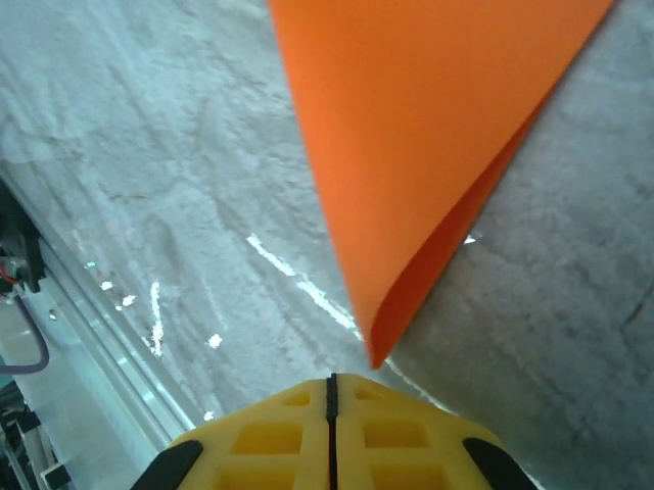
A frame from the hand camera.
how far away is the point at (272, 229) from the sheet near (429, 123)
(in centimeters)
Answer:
~5.9 cm
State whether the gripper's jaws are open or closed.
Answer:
Closed
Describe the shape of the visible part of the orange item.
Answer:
A triangle tapering to a point
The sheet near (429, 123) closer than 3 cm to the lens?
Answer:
no
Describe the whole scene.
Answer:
A yellow gripper with black parts is at the bottom of the view, above a grey, marbled surface with shiny reflections. A bright orange sheet, folded over along one edge, comes in from the top and narrows to a point near the gripper. At the lower left there is a metal rail or frame with some dark parts and a cable.
